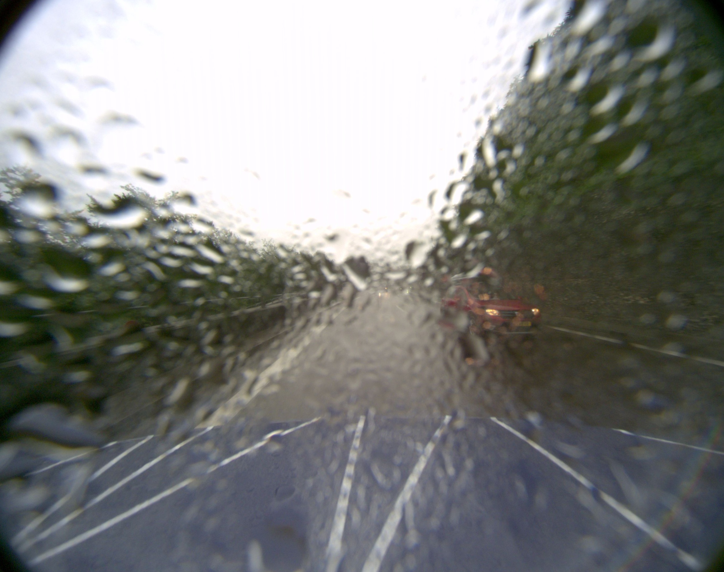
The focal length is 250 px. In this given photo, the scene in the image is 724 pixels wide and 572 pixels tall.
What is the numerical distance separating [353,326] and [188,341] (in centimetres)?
656

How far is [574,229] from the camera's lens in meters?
10.5

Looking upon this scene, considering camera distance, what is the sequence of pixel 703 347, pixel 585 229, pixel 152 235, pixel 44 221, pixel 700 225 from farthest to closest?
1. pixel 152 235
2. pixel 44 221
3. pixel 585 229
4. pixel 700 225
5. pixel 703 347

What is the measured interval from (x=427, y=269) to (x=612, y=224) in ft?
113

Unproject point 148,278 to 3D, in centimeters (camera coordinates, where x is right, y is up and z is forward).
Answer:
(-2566, 125, 3034)

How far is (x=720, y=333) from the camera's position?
18.2 ft

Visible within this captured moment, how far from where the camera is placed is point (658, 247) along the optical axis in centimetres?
718

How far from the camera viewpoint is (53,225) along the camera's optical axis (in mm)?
18708

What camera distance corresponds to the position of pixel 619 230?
8.47 meters

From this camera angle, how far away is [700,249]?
6.20 m

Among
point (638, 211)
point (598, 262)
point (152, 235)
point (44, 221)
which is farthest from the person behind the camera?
point (152, 235)

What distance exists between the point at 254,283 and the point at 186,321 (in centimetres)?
821

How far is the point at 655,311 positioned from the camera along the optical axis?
6834 mm

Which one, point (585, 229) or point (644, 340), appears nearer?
point (644, 340)

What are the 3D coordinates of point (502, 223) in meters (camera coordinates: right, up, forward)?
(9.62, 4.53, 17.59)

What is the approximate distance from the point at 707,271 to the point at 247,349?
36.9 feet

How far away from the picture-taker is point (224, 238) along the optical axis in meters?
38.3

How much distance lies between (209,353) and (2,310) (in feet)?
48.5

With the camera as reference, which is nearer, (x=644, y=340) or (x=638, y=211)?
(x=644, y=340)

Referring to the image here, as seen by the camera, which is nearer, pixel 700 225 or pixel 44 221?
pixel 700 225

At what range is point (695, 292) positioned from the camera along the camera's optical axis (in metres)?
6.11

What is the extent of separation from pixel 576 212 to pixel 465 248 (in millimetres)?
13478

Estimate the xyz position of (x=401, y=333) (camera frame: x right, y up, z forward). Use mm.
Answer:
(1328, -1538, 8800)
